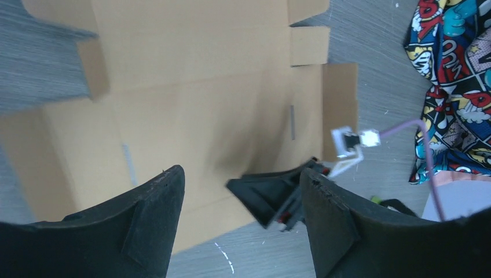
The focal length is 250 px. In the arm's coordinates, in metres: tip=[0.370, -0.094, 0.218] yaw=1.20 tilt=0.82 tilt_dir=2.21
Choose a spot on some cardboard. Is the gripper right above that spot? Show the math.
Cardboard: pixel (205, 84)
Going straight down, the gripper lands at: (164, 127)
Error right in the picture ≈ 0.055 m
Error up in the picture ≈ 0.054 m
Picture right, in the arm's axes = (cos(yaw), sin(yaw)) = (cos(1.20), sin(1.20)) = (0.362, 0.932)
Picture up, in the arm's axes = (-sin(yaw), cos(yaw)) = (-0.932, 0.362)
Move = error right × picture right + error up × picture up = 0.055 × (0.362, 0.932) + 0.054 × (-0.932, 0.362) = (-0.030, 0.071) m
New position = tip + move = (0.370, -0.094) + (-0.030, 0.071) = (0.340, -0.023) m
Length of the move = √((-0.030)² + 0.071²) = 0.077 m
Lined up (within 0.02 m)? 0.077 ≥ 0.02, so no
